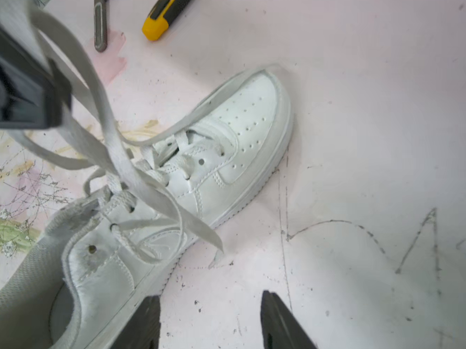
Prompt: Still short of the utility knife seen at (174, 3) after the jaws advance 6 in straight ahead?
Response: yes

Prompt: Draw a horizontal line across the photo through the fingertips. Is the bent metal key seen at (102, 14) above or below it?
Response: In the photo, the bent metal key seen at (102, 14) is above the fingertips.

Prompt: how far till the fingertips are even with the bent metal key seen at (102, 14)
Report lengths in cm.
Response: 36.7 cm from the fingertips.

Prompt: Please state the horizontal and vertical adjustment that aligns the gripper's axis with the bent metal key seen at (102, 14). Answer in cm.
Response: Shift 16.8 cm to the left and 13.0 cm up.

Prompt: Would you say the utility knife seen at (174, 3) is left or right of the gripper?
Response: For the utility knife seen at (174, 3), it's left.

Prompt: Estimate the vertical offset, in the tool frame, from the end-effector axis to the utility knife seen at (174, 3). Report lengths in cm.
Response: For the arm to point straight at the utility knife seen at (174, 3), its up/down shift in the gripper's own frame is 13.5 cm up.

